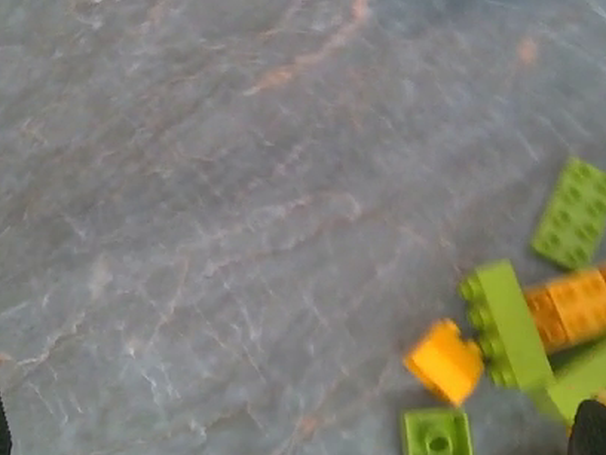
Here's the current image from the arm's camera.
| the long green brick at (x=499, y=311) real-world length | 6.5 cm |
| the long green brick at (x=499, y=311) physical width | 3.0 cm |
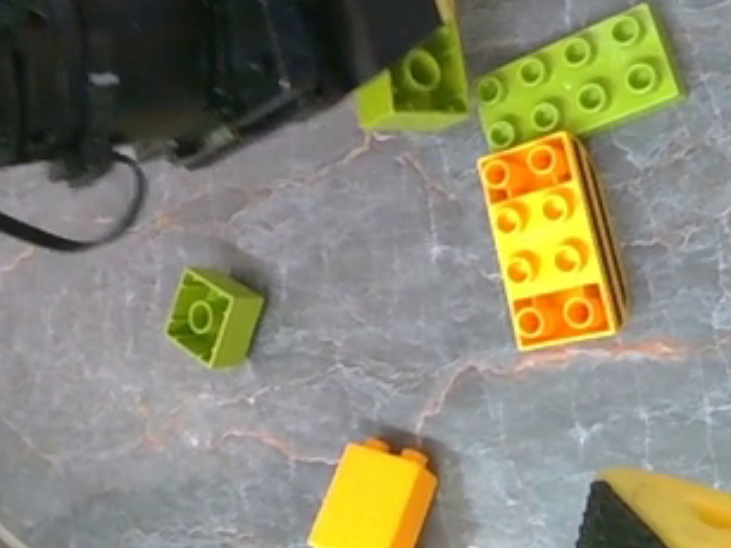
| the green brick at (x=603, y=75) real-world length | 6.3 cm |
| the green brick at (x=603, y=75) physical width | 3.0 cm |
